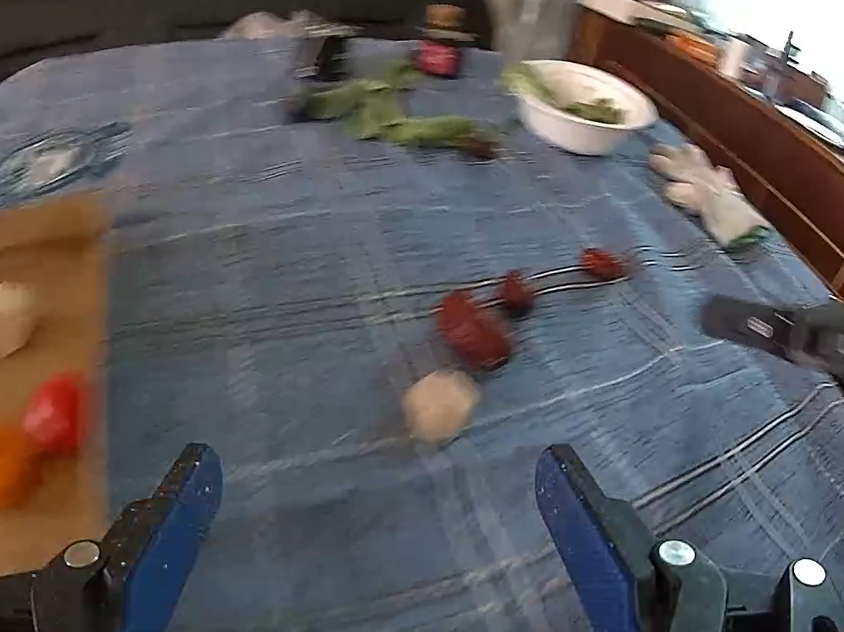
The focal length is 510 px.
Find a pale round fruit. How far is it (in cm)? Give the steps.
Pixel: (440, 405)
Edge pixels: (421, 378), (461, 432)
Apparent span = √((461 − 421)² + (432 − 378)²) = 67 px
Physical span ≈ 2.8 cm
Depth = focal length × physical span ÷ apparent span = 510 × 2.8 ÷ 67 = 21.3 cm
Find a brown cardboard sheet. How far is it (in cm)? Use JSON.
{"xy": [55, 249], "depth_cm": 24.8}
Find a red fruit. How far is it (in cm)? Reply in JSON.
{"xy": [57, 412], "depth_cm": 16.3}
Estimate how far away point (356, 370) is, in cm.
23.3
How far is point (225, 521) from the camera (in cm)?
17.2
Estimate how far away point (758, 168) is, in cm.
62.5
